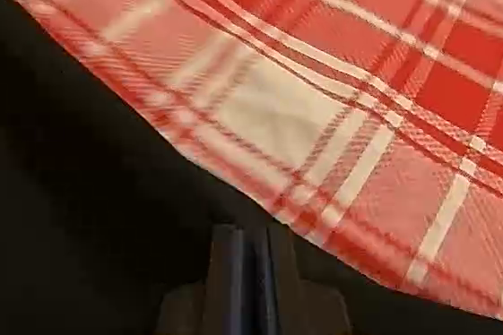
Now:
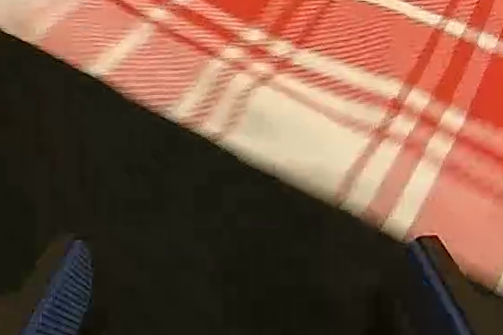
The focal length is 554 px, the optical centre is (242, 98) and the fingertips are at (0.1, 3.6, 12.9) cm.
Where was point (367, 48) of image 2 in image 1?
[340, 42]
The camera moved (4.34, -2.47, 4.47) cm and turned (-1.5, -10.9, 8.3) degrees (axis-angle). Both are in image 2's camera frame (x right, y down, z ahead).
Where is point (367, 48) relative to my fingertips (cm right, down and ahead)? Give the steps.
In image 1: (340, 42)
Lens distortion: small
Without the rotation = (340, 42) rotated by (1.5, 10.9, -8.3) degrees = (443, 2)
Parallax in x = 443 - 367 = 76 px
Pixels from centre = 443 - 242 = 201 px
Depth = (focal length × move right - pixels from centre × move ahead) / parallax = (554 × 4.34 - 201 × 4.47) / 76 = (2404.36 - 898.47) / 76 = 1505.89 / 76 = 19.8 cm
Right of the camera = (x - centre x) × depth / focal length = (367 - 242) × 19.8 / 554 = 4.5 cm
Down from the camera = (y - centre y) × depth / focal length = (48 - 98) × 19.8 / 554 = -1.8 cm
From the fingertips = (right, down, depth) - fingertips = (4.5, -1.8, 19.8) - (0.1, 3.6, 12.9) = (4.4, -5.4, 6.9) cm
Between the fingers? no
